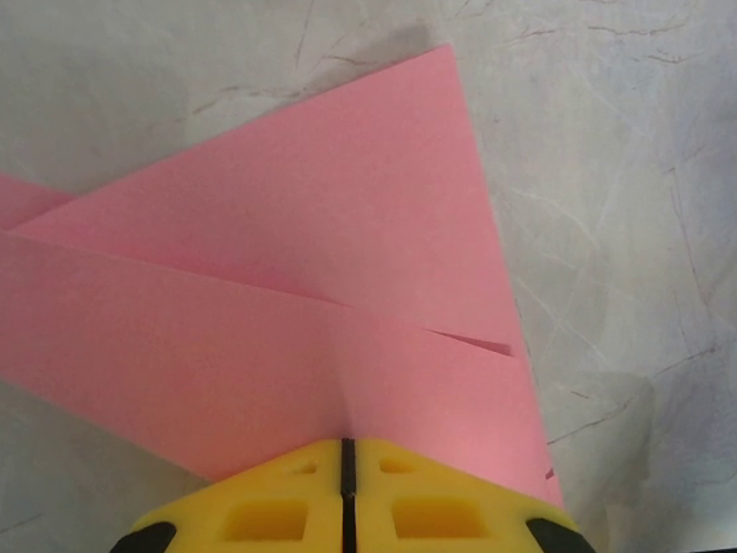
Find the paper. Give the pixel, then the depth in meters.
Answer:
[324,254], 0.082 meters

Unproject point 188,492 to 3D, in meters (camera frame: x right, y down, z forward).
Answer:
(-0.028, 0.034, 0.081)

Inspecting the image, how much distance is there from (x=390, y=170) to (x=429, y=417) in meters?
0.047

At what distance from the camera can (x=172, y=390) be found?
7.5cm

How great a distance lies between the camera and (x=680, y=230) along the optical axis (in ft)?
0.422

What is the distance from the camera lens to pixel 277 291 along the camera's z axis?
80 mm

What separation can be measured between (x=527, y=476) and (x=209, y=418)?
0.249 ft

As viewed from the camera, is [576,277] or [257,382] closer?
[257,382]

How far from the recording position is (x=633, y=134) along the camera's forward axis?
0.113 meters

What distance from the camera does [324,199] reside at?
80 millimetres

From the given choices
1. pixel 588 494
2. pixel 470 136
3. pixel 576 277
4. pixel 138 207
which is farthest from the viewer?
pixel 588 494

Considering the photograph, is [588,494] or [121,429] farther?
[588,494]

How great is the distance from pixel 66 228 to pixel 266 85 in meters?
0.033

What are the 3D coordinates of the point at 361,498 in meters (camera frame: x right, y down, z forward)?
(-0.001, 0.029, 0.069)

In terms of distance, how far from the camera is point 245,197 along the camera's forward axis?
74 mm

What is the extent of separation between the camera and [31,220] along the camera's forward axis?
0.062 m

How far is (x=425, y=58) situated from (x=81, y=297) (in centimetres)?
6.3

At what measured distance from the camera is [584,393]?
124mm
